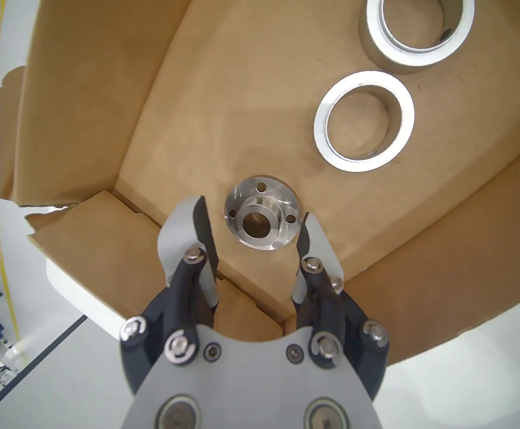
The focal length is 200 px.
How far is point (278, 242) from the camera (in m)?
0.139
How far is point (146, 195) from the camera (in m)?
0.167
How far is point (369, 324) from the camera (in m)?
0.072
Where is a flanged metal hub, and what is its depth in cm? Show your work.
Pixel: (263, 222)
Edge pixels: (224, 213), (300, 213)
Span in pixels = 300 − 224 = 76 px
Real span ≈ 5.2 cm
Distance from the camera = focal length × real span ÷ span in pixels = 200 × 5.2 ÷ 76 = 13.7 cm
